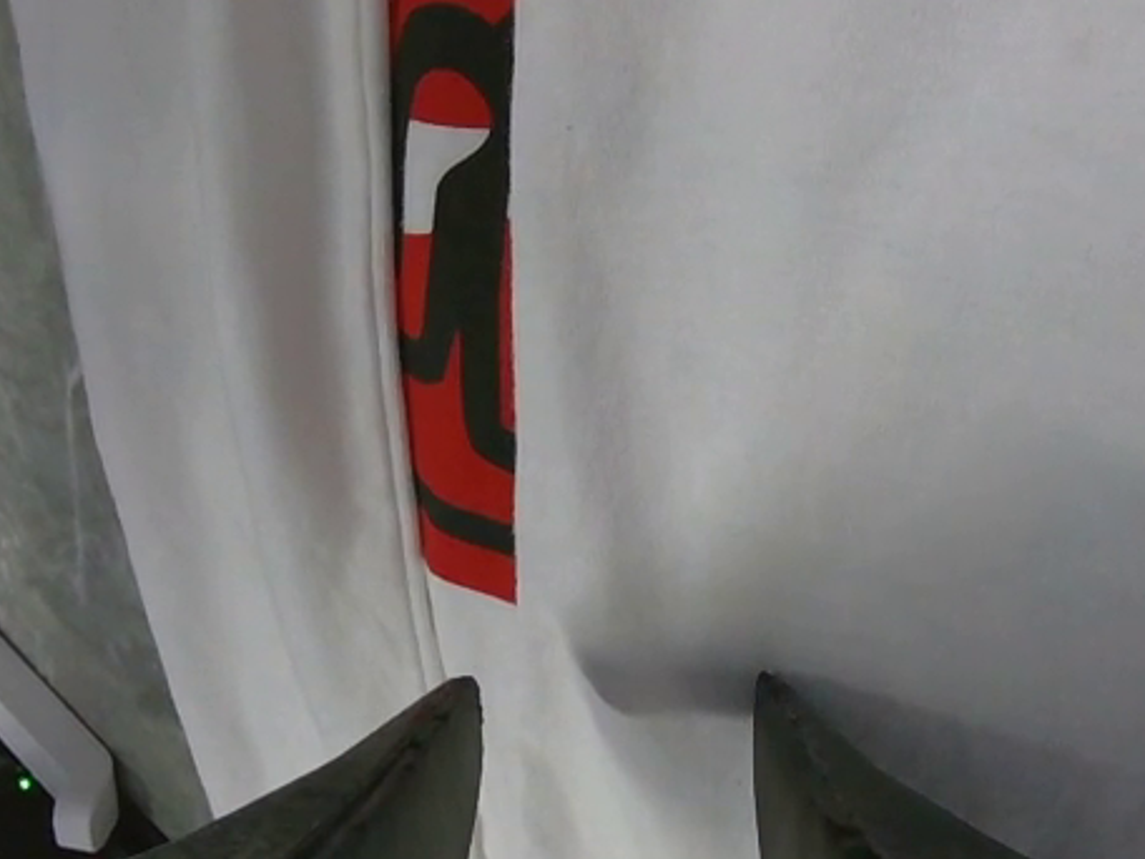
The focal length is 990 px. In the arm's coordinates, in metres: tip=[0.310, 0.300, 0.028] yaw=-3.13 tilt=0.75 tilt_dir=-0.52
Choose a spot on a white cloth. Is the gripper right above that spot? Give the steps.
White cloth: pixel (972, 335)
Where the gripper would land: (666, 665)
Gap right in the image: about 0.040 m
Gap up in the image: about 0.060 m
Image right, in the arm's axes = (cos(yaw), sin(yaw)) = (cos(-3.13), sin(-3.13)) = (-1.000, -0.012)
Image up, in the arm's axes = (-sin(yaw), cos(yaw)) = (0.012, -1.000)
Move = gap right * image right + gap up * image up = 0.040 * (-1.000, -0.012) + 0.060 * (0.012, -1.000) = (-0.039, -0.060) m
Target = tip + move = (0.310, 0.300) + (-0.039, -0.060) = (0.271, 0.240) m
Distance to move = sqrt((-0.039)^2 + (-0.060)^2) = 0.072 m
Lined up (within 0.02 m)? 0.072 >= 0.02, so no
